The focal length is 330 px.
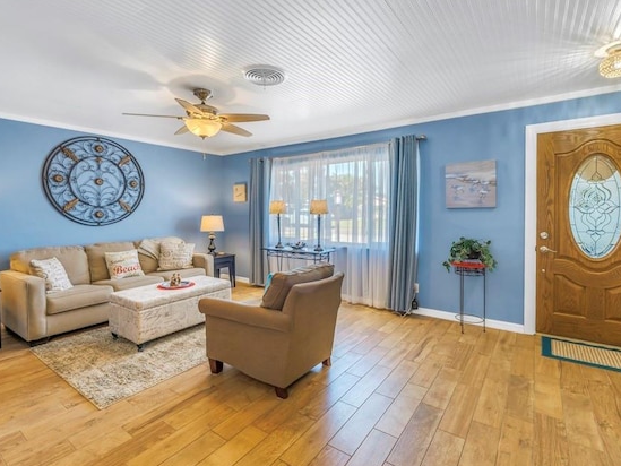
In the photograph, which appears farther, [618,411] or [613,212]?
[613,212]

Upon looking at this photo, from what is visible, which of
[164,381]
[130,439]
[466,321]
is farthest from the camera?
[466,321]

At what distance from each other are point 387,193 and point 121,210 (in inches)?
154

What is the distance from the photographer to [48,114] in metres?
3.95

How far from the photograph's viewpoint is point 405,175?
4071 millimetres

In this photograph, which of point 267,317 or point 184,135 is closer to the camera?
point 267,317

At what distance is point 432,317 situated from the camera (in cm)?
403

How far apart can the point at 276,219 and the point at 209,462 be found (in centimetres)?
411

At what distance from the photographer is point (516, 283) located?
3503 mm

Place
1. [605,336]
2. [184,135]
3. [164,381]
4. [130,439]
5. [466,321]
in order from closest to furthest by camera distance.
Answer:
[130,439] < [164,381] < [605,336] < [466,321] < [184,135]

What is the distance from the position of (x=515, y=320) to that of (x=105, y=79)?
15.4 ft

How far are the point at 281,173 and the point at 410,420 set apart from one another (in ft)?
13.7

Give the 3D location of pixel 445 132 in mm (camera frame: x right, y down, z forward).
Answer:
(1638, -1216, 3902)

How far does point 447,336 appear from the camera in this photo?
3.43 meters

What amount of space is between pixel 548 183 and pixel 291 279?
9.48ft

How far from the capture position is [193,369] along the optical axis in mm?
2785

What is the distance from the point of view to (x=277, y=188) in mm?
5503

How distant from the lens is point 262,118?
297cm

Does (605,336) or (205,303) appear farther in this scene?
(605,336)

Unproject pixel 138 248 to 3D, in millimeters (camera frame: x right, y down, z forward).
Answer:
(-2526, 222, 4887)

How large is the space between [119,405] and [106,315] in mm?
1851

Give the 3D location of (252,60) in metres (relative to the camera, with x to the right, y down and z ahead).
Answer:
(-0.45, -1.35, 2.54)

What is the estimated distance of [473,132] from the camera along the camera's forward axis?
3710mm
